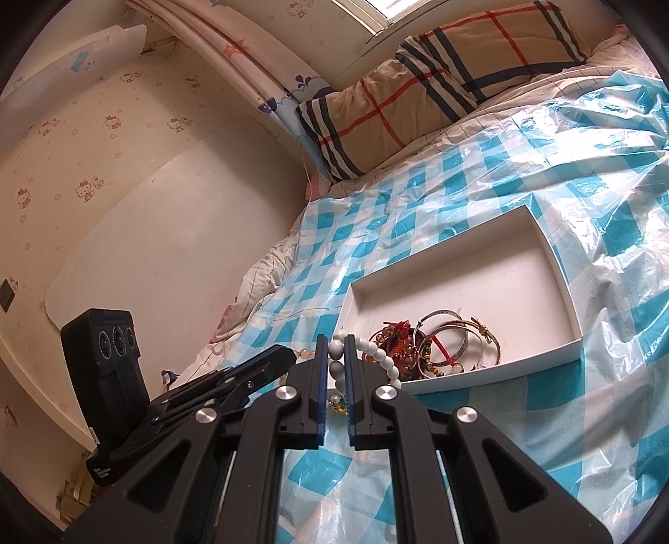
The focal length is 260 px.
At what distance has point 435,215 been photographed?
16.65 inches

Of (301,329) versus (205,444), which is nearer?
(205,444)

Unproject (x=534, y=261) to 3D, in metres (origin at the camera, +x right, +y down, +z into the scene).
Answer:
(0.219, -0.022, 0.222)

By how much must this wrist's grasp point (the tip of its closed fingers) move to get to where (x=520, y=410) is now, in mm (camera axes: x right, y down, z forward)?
(150, 70, 20)

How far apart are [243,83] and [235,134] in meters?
0.32

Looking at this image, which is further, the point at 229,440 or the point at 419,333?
the point at 419,333

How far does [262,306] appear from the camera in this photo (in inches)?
28.96

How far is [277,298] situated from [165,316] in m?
0.43

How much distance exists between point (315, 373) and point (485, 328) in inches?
7.73

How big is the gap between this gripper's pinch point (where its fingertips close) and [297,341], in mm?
347

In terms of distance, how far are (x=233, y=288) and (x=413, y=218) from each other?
732mm

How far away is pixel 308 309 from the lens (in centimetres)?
50.6

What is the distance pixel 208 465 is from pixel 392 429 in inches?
2.22

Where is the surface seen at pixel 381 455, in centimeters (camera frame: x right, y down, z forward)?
(4.5, 17.2, 20.8)

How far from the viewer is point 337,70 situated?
831 millimetres

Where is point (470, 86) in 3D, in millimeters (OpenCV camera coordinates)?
(436, -632, 571)

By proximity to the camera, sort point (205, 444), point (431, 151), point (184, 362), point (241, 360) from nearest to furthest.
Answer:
point (205, 444)
point (241, 360)
point (431, 151)
point (184, 362)

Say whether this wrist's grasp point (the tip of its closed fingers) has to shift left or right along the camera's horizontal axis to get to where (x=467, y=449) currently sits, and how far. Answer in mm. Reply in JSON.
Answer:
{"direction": "right", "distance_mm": 34}

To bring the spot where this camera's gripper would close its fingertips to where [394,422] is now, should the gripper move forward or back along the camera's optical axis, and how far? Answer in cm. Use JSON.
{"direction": "back", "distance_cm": 6.0}

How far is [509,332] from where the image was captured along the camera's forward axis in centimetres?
20.3

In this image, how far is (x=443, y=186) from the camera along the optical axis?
20.30 inches

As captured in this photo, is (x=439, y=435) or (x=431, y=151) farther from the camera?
(x=431, y=151)

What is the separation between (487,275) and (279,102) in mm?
1037

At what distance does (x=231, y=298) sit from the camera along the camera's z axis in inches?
36.47

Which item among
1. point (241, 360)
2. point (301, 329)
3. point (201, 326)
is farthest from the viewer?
point (201, 326)

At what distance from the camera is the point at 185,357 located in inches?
29.63

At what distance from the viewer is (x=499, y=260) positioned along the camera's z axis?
0.26 m
